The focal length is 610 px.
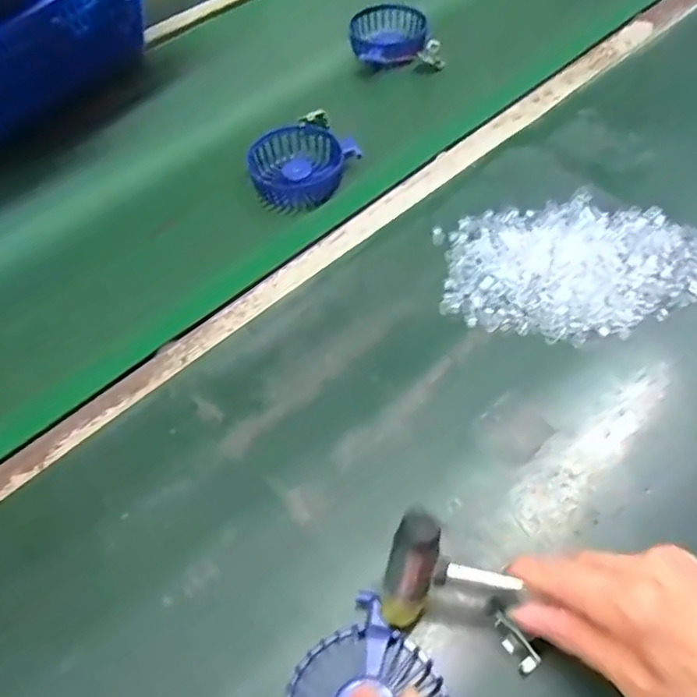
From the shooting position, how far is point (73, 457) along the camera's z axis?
0.42 m

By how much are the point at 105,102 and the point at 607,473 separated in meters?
0.71

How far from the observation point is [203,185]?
33.71 inches

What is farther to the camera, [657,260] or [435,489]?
[657,260]

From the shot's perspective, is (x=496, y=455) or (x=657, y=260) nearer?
(x=496, y=455)

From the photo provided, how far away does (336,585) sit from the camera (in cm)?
36.0

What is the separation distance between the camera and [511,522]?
1.233 ft

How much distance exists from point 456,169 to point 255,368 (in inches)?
10.79

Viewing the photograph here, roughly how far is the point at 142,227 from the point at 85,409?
449mm

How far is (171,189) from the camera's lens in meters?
0.84

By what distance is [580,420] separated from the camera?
412mm

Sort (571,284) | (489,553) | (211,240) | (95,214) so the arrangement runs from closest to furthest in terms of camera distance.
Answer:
(489,553)
(571,284)
(95,214)
(211,240)

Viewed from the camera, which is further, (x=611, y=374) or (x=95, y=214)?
(x=95, y=214)

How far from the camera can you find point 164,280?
847 mm

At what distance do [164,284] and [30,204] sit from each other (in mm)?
191

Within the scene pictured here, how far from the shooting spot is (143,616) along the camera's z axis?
353mm

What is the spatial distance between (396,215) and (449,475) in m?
0.25

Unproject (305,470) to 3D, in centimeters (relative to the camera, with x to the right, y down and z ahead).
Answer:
(-2.9, 8.0, 40.0)

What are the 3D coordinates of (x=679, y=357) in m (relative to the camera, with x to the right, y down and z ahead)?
(0.237, 0.006, 0.435)

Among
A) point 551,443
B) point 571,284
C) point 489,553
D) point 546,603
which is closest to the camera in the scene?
point 546,603

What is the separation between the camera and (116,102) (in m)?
0.77

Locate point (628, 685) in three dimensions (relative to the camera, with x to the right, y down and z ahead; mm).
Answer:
(129, 155, 279)

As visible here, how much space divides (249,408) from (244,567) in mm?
108
